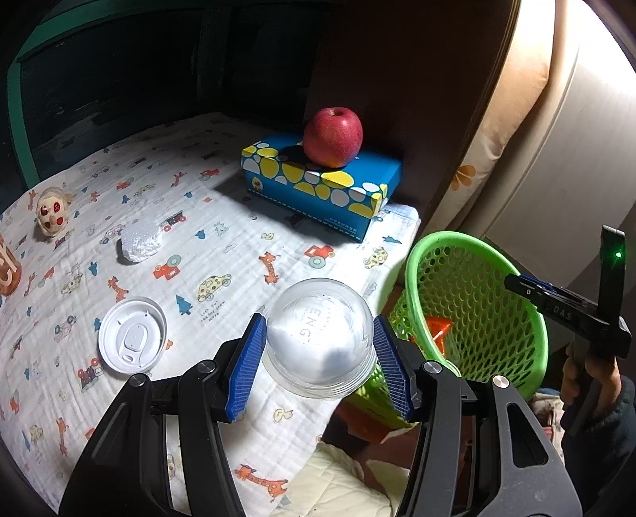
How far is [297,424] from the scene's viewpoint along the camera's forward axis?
7.43 inches

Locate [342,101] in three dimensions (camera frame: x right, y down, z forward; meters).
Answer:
(0.041, -0.283, 0.380)

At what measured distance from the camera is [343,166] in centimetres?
32.6

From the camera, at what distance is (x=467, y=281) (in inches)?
15.00

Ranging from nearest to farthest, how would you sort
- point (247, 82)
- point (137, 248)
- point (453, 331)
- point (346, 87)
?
1. point (137, 248)
2. point (346, 87)
3. point (453, 331)
4. point (247, 82)

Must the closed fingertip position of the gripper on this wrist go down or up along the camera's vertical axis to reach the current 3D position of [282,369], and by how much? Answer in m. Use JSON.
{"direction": "down", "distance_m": 0.028}

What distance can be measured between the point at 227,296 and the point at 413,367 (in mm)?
242

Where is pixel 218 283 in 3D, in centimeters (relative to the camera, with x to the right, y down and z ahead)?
(-12.4, 3.2, 28.1)

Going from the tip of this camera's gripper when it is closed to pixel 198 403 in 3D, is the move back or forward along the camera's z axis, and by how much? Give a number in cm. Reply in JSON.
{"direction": "back", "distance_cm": 7.4}

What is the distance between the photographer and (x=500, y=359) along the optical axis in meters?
0.304

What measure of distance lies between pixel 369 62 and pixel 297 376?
443 millimetres

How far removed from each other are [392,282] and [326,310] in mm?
191

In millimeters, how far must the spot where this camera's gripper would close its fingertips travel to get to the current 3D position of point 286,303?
24

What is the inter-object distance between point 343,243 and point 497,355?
33.5 centimetres

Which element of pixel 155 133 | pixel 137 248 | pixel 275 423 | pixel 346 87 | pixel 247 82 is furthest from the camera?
pixel 247 82

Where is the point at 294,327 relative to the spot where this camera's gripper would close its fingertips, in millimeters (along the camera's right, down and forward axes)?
(-14, 4, 2)

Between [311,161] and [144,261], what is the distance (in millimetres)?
277

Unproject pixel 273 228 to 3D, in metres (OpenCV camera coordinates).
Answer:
(-0.068, -0.042, 0.356)

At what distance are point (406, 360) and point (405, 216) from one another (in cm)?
36.7

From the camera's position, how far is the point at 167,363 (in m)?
0.204

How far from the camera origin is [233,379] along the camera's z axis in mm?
72

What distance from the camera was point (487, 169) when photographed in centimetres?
55.7

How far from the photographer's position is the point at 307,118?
43.8 centimetres

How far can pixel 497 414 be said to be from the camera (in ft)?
0.152

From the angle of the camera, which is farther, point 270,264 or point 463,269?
point 463,269

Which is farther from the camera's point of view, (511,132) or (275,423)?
(511,132)

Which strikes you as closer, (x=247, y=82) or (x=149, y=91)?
(x=149, y=91)
